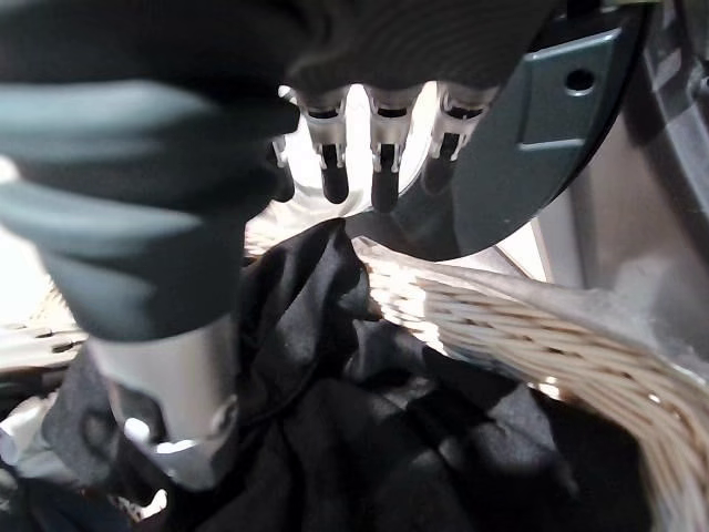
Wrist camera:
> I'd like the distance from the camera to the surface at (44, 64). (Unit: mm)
39 mm
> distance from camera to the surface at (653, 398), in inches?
4.5 in
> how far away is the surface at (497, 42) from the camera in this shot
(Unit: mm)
70 mm
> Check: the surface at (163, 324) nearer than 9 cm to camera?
Yes
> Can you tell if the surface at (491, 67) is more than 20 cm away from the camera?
No
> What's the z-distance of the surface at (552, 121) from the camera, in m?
0.183 m
